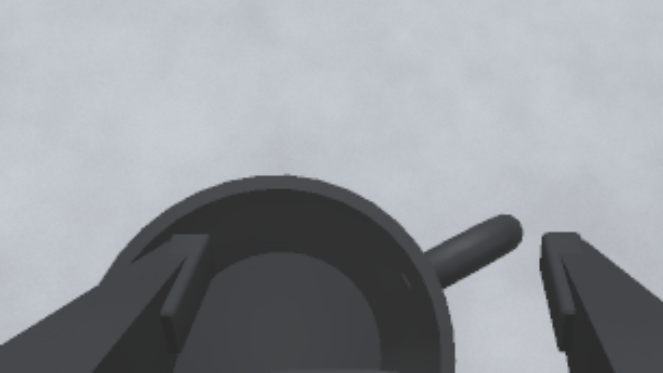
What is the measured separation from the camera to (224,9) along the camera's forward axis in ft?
0.897

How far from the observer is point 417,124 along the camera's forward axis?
0.268m

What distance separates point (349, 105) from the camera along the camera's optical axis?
268 mm

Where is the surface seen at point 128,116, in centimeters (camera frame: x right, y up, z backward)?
(-7.0, 2.5, -26.2)

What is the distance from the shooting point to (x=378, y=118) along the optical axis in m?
0.267

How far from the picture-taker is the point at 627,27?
0.283m

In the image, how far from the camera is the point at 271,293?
0.812 ft

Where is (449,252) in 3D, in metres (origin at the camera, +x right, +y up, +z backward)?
(0.028, -0.015, -0.167)

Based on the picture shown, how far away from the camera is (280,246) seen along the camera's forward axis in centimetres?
23.6

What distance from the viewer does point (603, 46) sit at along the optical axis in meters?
0.280

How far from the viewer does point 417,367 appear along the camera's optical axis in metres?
0.175

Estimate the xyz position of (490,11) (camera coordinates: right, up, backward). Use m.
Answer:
(0.065, 0.071, -0.280)
